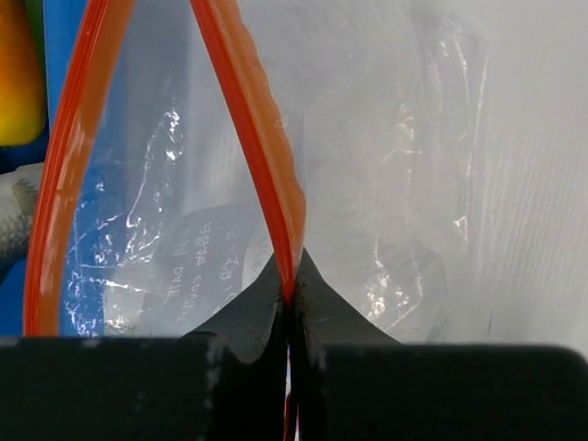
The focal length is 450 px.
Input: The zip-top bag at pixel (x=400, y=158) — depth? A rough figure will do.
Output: About 32 centimeters.
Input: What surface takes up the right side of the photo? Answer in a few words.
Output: A plain pale grey or white surface
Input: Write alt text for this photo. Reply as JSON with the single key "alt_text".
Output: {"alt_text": "Close view of black gripper fingers pinching the orange-red edge of a clear plastic bag, over a blue and pale grey background."}
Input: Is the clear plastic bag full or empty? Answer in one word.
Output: Empty
